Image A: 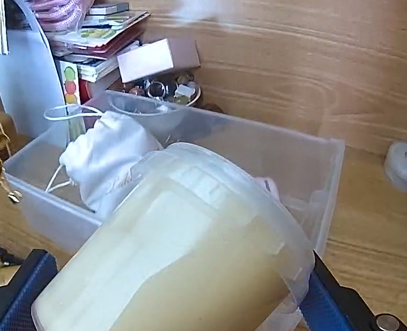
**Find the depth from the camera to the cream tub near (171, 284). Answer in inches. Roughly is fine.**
approx. 3 in

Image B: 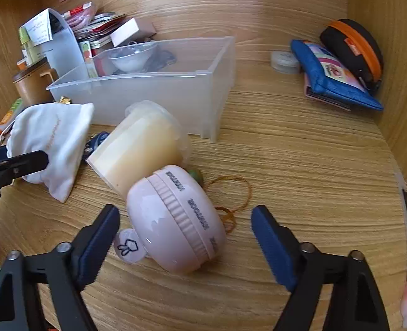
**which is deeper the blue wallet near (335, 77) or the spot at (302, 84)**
the spot at (302, 84)

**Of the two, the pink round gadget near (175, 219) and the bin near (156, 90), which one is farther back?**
the bin

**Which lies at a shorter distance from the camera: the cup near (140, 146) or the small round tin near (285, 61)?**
the cup

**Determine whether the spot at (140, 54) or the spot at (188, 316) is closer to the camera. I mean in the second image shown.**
the spot at (188, 316)

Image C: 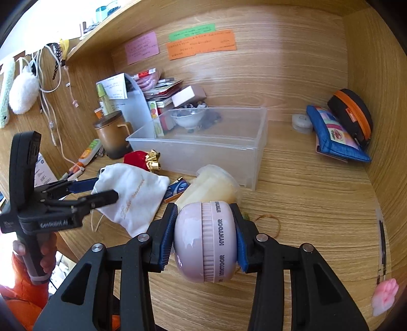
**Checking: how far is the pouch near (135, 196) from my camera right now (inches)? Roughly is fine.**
approx. 8 in

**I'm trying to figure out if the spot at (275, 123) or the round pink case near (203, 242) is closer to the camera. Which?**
the round pink case near (203, 242)

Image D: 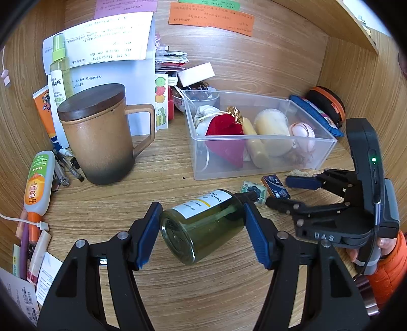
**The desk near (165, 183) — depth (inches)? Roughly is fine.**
approx. 8 in

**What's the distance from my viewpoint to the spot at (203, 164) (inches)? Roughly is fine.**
approx. 7 in

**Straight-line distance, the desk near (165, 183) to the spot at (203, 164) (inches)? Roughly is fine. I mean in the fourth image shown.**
approx. 2 in

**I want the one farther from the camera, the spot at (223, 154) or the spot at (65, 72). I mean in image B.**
the spot at (65, 72)

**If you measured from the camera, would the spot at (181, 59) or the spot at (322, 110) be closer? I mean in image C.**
the spot at (322, 110)

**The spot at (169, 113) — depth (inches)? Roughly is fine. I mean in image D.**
approx. 11 in

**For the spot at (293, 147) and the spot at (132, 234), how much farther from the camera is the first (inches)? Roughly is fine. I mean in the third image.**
approx. 4 in

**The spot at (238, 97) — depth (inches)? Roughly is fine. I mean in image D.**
approx. 11 in

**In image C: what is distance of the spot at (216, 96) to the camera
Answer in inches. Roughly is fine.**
approx. 17 in

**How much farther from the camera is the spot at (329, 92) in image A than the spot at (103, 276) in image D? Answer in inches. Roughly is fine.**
10 in

